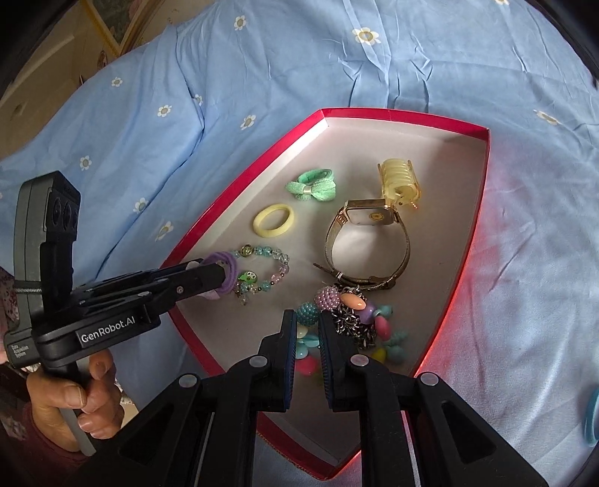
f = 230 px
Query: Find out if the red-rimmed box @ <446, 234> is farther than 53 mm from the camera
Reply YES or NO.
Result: YES
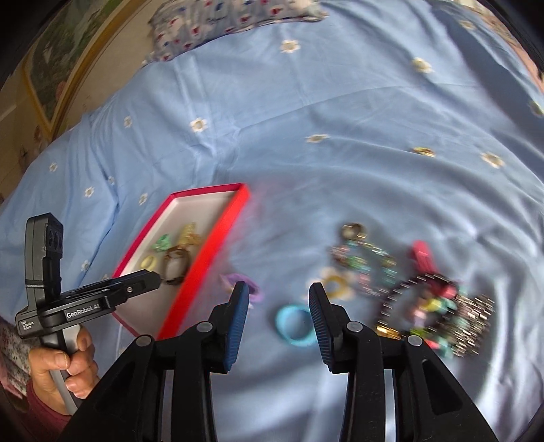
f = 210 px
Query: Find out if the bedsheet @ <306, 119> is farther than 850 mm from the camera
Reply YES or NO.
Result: NO
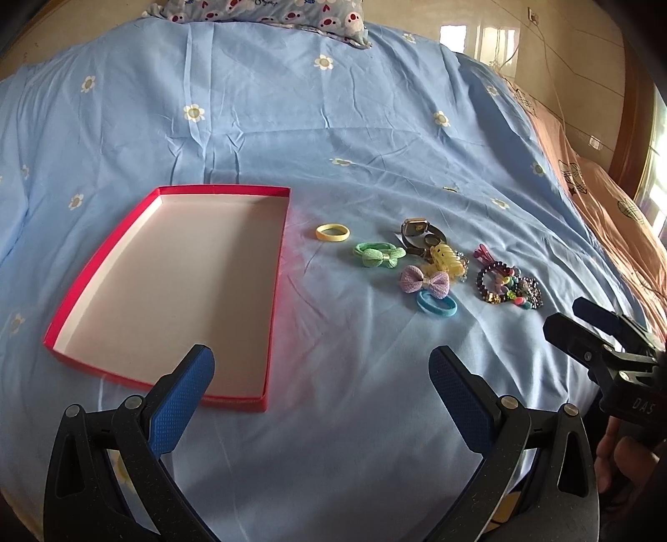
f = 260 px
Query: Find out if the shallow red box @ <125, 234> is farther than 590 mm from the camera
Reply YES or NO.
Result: NO
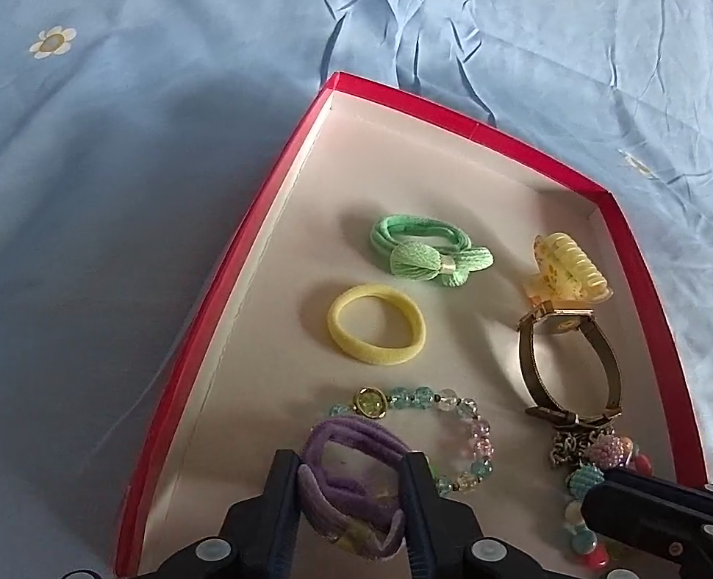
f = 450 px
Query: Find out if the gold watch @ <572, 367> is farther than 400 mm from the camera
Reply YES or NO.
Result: NO
